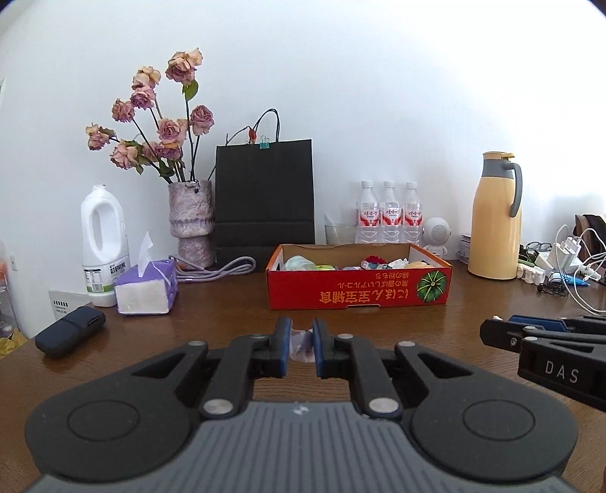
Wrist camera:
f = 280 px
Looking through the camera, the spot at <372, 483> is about 3.6 cm away.
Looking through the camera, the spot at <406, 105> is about 70.5 cm away.
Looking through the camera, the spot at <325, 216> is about 79.4 cm away.
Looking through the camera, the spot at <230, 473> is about 3.8 cm away.
